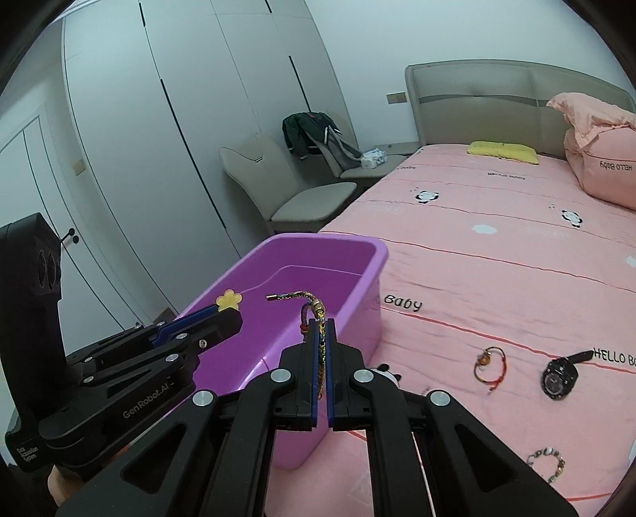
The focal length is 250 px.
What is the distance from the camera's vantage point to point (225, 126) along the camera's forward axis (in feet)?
3.781

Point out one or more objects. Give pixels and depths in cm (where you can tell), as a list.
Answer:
- beaded bracelet (551,461)
- red cord bracelet (491,368)
- purple plastic bin (370,255)
- braided multicolour bracelet (308,304)
- yellow flower charm (227,300): 17.1 cm
- black wristwatch (559,378)

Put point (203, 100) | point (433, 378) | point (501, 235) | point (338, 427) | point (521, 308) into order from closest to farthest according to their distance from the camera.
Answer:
1. point (338, 427)
2. point (433, 378)
3. point (521, 308)
4. point (501, 235)
5. point (203, 100)

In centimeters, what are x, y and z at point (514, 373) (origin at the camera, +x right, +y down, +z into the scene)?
(31.1, 16.2, 27.3)

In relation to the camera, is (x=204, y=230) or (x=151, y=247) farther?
(x=204, y=230)

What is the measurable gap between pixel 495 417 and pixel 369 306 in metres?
0.262

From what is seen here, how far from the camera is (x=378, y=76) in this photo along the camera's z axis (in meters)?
1.489

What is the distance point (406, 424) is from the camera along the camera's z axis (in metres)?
0.056

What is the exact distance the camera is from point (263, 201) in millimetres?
1231

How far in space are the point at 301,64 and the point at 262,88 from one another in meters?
0.498

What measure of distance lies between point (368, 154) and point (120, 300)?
194.8cm

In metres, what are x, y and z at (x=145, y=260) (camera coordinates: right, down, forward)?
(-0.879, -0.055, 1.003)

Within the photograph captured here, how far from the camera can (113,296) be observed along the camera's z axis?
1.261 metres

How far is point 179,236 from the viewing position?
112.1 cm

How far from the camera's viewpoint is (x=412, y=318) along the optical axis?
0.441 metres

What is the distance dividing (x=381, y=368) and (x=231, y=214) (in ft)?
4.047

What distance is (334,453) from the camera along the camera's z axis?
0.920 ft

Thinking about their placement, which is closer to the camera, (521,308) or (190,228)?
(521,308)
